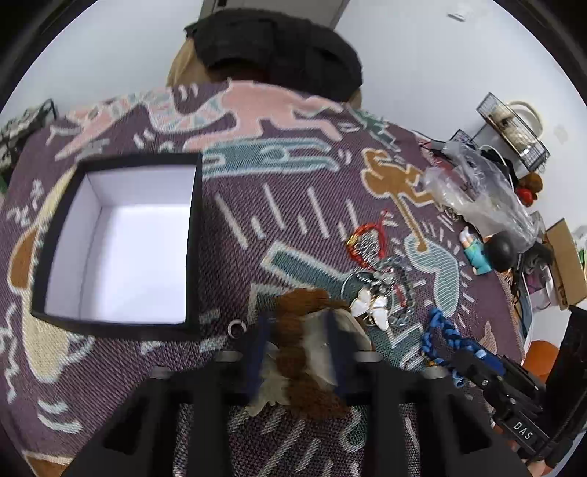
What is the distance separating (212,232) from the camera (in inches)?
6.86

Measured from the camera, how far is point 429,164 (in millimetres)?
403

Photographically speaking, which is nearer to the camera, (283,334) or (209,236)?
(283,334)

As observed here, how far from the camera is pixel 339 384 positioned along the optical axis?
6.9cm

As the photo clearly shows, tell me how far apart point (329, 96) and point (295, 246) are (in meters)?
0.477

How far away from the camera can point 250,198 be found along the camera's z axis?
20.3cm

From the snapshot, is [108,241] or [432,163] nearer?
[108,241]

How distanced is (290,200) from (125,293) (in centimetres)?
16.8

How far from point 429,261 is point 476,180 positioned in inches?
9.73

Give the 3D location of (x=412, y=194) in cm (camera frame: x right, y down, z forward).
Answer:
(17.9, -9.3, 30.5)

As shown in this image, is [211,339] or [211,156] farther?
[211,156]

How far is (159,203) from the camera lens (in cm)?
16.3

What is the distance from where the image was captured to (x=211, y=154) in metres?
0.214

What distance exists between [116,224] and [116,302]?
68 mm

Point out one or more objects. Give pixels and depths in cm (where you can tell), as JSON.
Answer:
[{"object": "small silver ring", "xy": [236, 327]}, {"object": "patterned cloth", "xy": [294, 206], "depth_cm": 21.4}, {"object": "black box", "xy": [196, 235]}, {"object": "brown seed-bead bracelet", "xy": [294, 330]}]

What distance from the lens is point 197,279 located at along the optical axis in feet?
0.499

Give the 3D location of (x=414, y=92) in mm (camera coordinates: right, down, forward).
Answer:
(545, -747, 728)

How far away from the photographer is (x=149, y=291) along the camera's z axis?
5.32 inches
